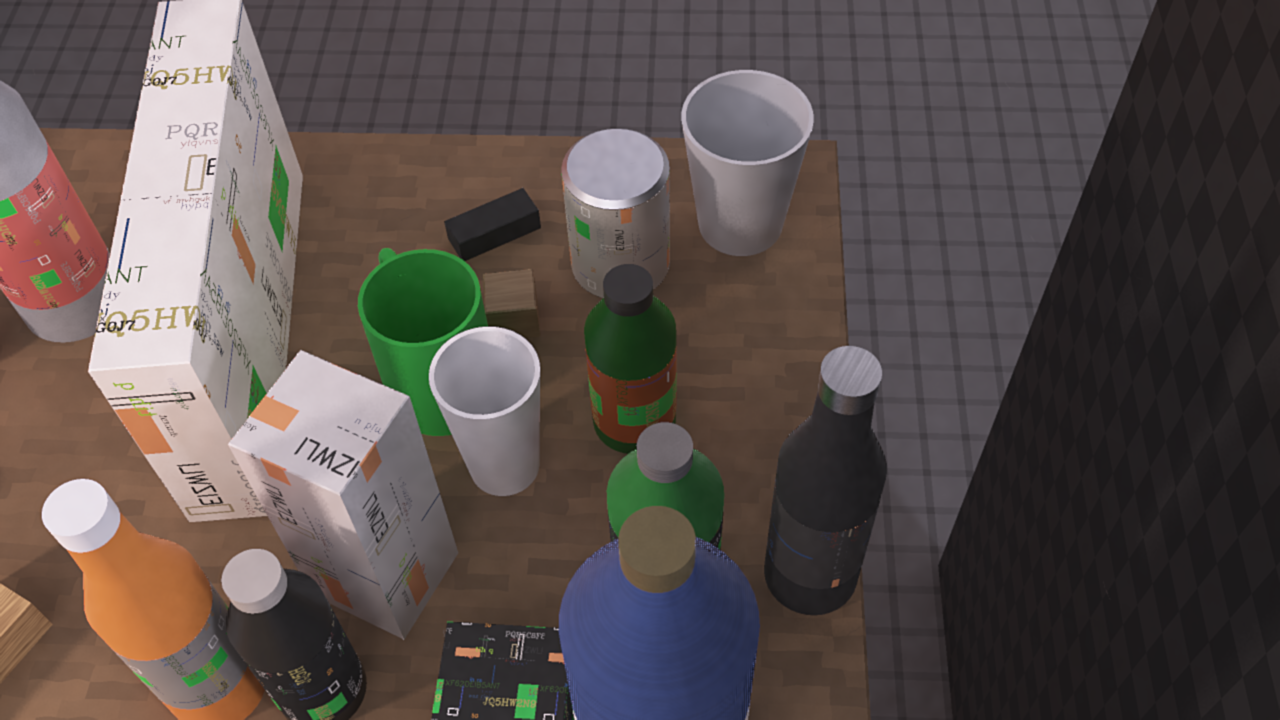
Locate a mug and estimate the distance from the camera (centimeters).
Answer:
(418, 314), 90.0 centimeters

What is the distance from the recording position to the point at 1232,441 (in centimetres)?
78.2

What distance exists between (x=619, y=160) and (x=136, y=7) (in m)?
1.80

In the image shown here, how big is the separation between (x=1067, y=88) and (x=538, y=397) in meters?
1.67

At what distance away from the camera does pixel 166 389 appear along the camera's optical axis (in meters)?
0.73

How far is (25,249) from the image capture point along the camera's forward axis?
0.86 meters

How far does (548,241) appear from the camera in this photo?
3.250 ft

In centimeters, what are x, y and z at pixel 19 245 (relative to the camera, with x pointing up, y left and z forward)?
(7.6, 41.1, 85.8)

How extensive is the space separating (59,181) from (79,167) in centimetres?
19.7

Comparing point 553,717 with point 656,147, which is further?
point 656,147

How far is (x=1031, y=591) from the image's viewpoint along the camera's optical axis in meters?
1.23

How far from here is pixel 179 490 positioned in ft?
2.71

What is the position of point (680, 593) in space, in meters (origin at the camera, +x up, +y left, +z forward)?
(-0.092, -0.016, 0.513)

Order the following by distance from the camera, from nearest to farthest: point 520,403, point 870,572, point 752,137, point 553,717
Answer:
point 553,717 → point 520,403 → point 752,137 → point 870,572

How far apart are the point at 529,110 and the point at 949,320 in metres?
0.79

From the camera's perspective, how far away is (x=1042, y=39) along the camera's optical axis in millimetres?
2258

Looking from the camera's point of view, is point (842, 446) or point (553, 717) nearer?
point (842, 446)

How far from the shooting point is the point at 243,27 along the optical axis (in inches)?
34.90
